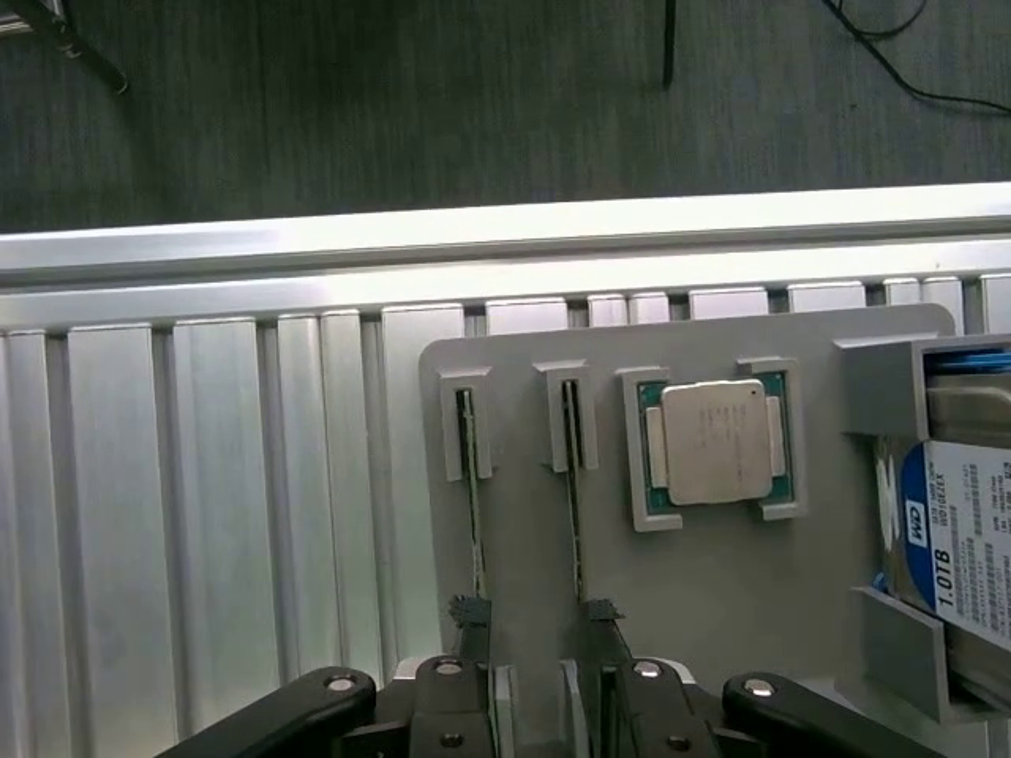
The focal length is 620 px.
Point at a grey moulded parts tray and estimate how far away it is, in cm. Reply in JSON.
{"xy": [735, 591], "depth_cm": 23.4}
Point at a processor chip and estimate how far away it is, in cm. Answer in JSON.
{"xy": [714, 419], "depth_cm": 22.1}
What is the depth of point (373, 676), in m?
0.238
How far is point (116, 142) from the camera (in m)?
1.049
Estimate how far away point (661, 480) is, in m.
0.222
